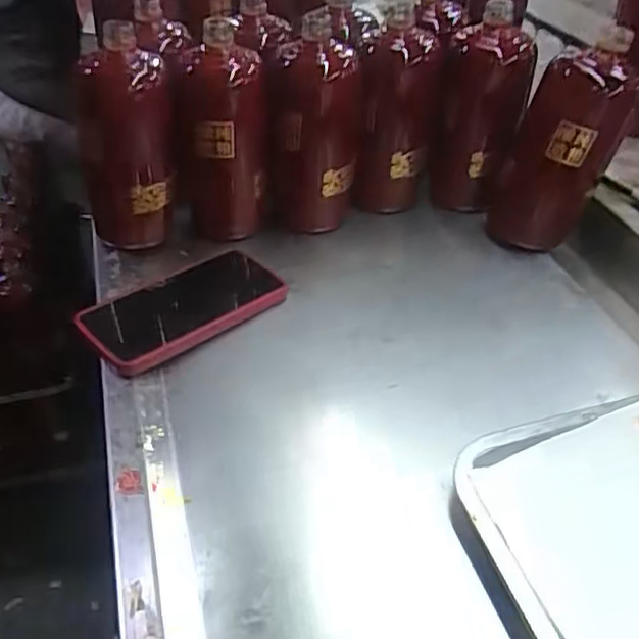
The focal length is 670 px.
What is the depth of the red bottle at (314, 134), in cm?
63.5
